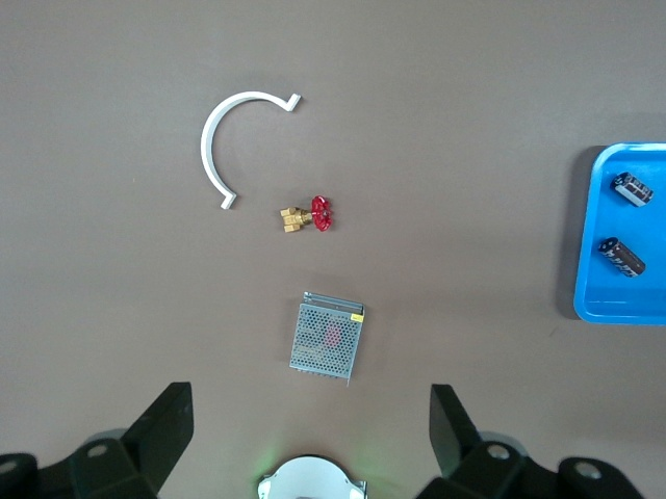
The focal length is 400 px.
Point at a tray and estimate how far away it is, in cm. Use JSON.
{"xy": [598, 296], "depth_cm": 62.0}
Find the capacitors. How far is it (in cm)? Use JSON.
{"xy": [633, 188], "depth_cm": 54.9}
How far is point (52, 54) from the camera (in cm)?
59.6
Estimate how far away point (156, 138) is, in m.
0.614
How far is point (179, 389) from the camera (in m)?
0.143
